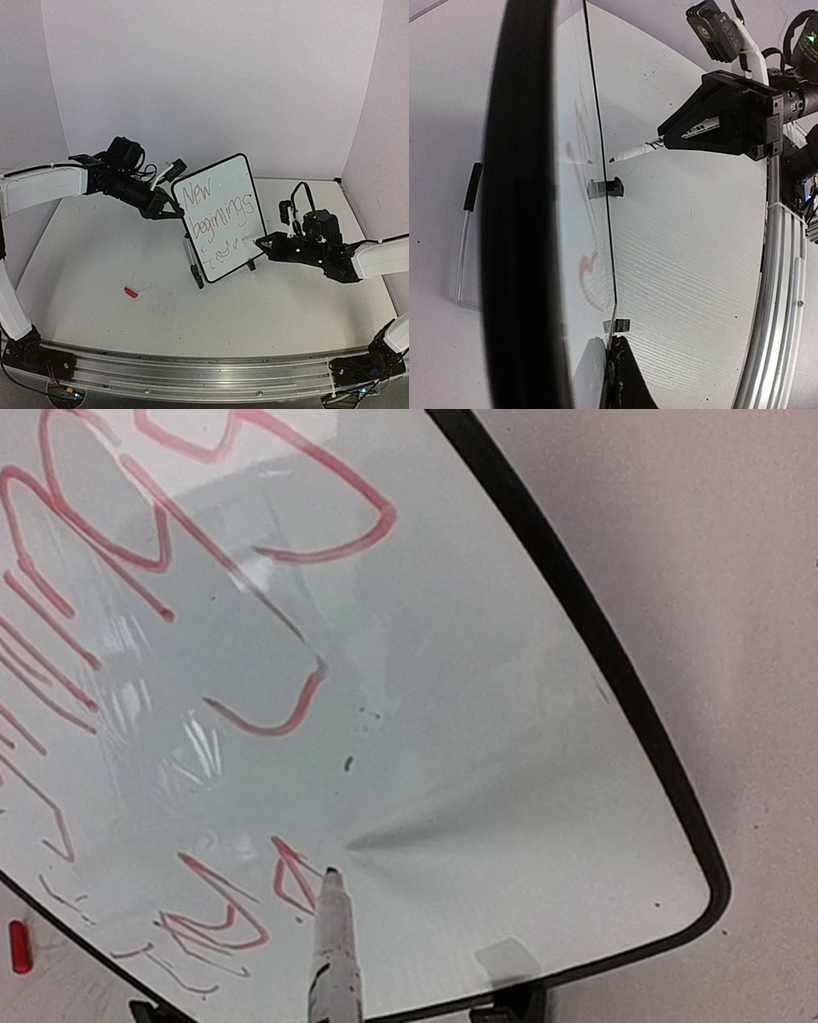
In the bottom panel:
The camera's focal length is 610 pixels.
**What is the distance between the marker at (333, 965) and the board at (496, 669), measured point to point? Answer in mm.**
65 mm

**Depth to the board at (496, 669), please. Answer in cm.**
11.7 cm

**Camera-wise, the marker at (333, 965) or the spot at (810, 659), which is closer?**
The marker at (333, 965)

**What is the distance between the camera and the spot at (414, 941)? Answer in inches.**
6.6 in

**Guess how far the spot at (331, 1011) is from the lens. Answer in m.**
0.095 m

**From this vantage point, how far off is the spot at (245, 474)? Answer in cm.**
10.0 cm

